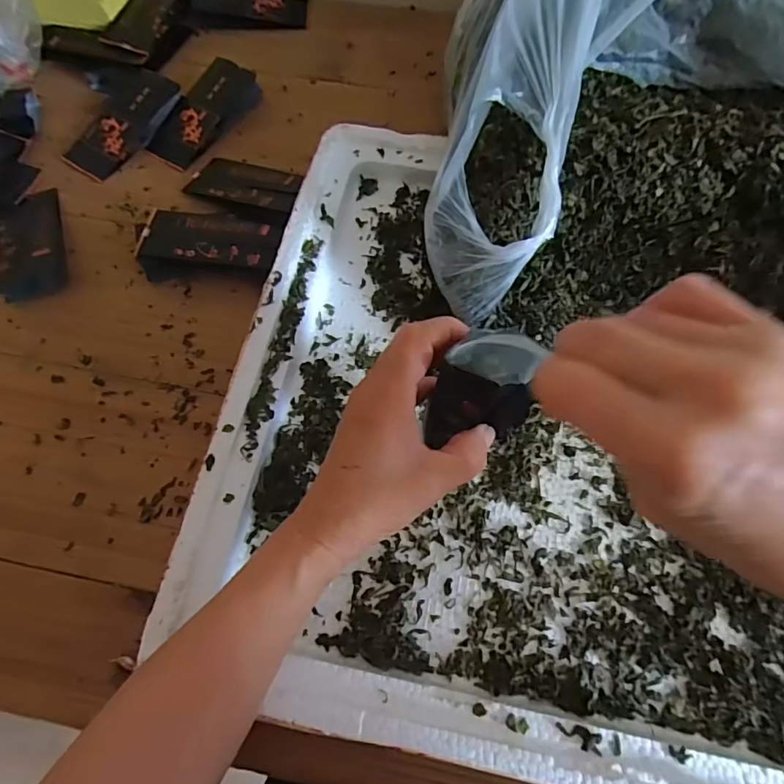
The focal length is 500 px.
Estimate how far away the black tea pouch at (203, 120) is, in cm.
50.6
